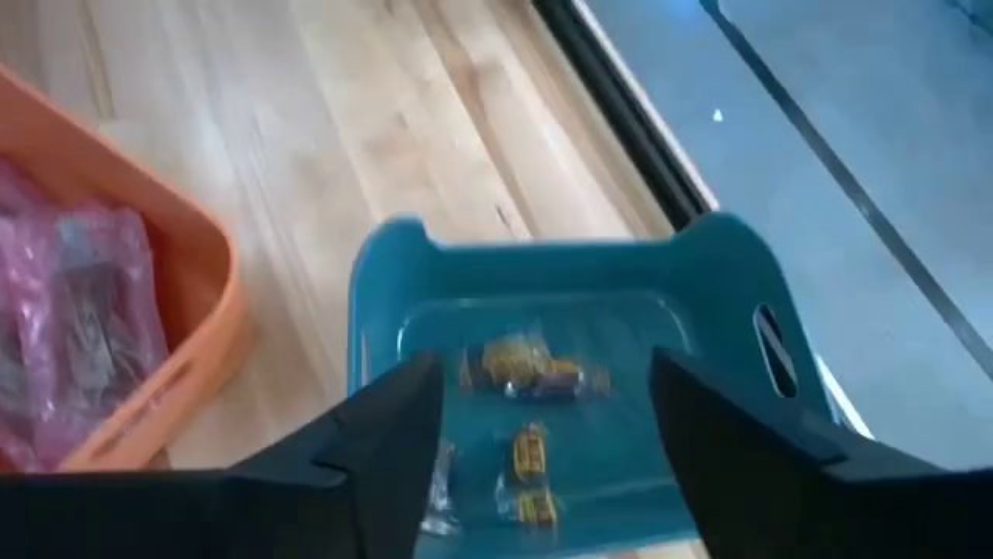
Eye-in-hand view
Of the teal bin at (615, 297) and the pink packet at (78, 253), the object located farther from the end-effector's fingertips is the pink packet.
With the teal bin at (615, 297) as the reference, the orange bin at (78, 168) lies to the left in the picture.
In image terms, the vertical direction the orange bin at (78, 168) must move to reach the pink packet is down.
